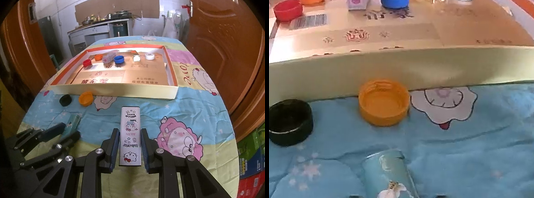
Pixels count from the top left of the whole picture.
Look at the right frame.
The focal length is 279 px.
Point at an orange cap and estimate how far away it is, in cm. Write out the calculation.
Position in the image: (384, 102)
Endpoints: (358, 102), (409, 102)
Size in pixels = 409 - 358 = 51 px
True size: about 3.1 cm
Distance = focal length * true size / size in pixels = 279 * 3.1 / 51 = 17.0 cm
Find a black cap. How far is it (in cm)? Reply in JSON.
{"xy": [288, 122], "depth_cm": 15.5}
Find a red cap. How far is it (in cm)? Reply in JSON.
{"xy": [288, 10], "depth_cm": 23.7}
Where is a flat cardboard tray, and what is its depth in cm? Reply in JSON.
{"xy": [386, 72], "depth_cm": 17.1}
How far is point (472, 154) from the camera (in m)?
0.152
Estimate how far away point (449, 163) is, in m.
0.147
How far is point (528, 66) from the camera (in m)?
0.188
